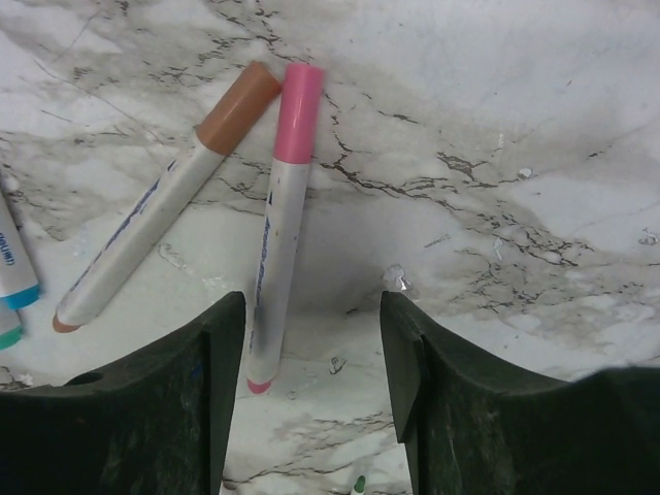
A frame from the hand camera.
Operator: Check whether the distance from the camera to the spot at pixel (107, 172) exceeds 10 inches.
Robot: no
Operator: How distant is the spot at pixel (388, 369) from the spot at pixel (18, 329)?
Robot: 5.7 inches
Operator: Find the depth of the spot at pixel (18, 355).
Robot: 6.5 inches
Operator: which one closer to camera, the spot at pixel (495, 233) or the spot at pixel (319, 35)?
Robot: the spot at pixel (319, 35)
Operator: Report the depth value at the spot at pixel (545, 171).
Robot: 5.7 inches
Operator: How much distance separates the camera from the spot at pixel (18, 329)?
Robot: 6.2 inches
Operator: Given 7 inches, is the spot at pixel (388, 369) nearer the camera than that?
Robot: yes
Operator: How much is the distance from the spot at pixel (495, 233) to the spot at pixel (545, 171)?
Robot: 1.1 inches
